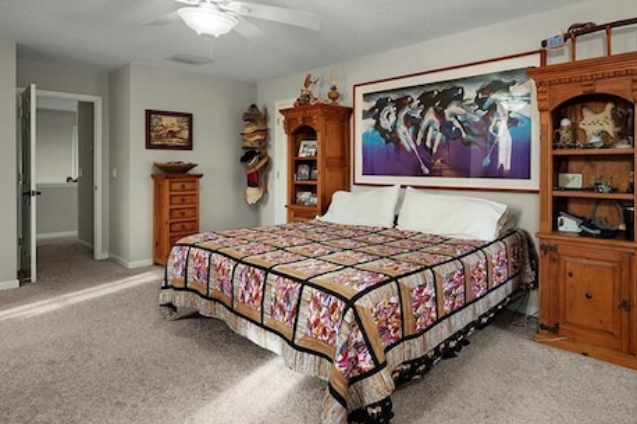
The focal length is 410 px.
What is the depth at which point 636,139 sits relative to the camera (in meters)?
2.34

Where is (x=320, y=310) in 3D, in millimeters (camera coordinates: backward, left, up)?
(-2064, -20, -476)

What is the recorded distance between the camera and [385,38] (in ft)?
12.6

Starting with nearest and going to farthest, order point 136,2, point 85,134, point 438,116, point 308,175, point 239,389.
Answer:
point 239,389 < point 136,2 < point 438,116 < point 308,175 < point 85,134

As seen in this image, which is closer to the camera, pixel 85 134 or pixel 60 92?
pixel 60 92

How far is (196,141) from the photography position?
18.9ft

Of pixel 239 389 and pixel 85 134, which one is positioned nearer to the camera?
pixel 239 389

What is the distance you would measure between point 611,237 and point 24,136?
224 inches

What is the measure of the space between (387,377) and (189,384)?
1.20m

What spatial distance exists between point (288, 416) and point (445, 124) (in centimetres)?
281

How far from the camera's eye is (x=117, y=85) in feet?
17.9

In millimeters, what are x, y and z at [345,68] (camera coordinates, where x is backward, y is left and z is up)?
(-4751, -332, 1694)

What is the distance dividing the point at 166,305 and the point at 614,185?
3.48m

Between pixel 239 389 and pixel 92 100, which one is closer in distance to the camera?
pixel 239 389

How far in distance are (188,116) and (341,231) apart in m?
3.12

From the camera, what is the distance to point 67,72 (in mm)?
5366

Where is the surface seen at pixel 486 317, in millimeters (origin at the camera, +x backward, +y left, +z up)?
(-2736, -1138, -710)

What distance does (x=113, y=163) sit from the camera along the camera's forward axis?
567 centimetres

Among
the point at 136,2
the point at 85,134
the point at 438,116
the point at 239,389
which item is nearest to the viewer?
the point at 239,389

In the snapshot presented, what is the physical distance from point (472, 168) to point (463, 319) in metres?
1.60

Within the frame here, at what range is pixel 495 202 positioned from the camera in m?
3.48

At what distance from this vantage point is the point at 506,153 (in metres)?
3.37

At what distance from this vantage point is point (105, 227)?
5.87 metres
